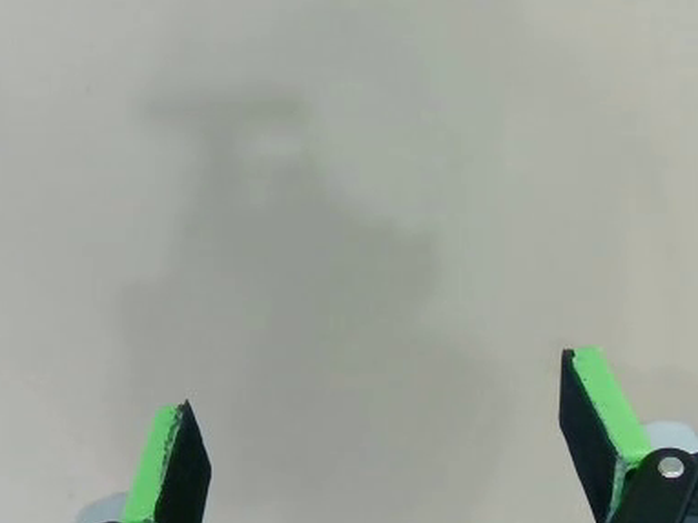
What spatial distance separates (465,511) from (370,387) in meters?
0.10

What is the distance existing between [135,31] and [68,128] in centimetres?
5.9

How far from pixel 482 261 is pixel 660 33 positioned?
165mm

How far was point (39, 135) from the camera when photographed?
0.30 m

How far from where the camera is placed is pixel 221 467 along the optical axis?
34.9cm

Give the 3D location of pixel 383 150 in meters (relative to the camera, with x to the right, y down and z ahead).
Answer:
(0.018, -0.055, 0.324)

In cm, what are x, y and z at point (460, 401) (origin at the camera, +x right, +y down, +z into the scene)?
(6.2, 7.7, 35.5)

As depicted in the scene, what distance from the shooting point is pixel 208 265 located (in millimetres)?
326

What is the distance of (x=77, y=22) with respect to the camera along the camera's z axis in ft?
0.97

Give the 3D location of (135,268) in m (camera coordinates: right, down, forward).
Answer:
(-0.108, 0.004, 0.322)

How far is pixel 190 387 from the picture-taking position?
13.27 inches

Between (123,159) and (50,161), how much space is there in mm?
39

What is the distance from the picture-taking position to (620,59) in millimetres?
328

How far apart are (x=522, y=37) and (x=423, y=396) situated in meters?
0.20

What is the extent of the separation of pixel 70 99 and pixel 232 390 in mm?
174

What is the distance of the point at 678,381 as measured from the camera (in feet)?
1.21

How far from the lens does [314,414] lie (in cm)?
34.8

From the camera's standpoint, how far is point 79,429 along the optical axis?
0.34 meters
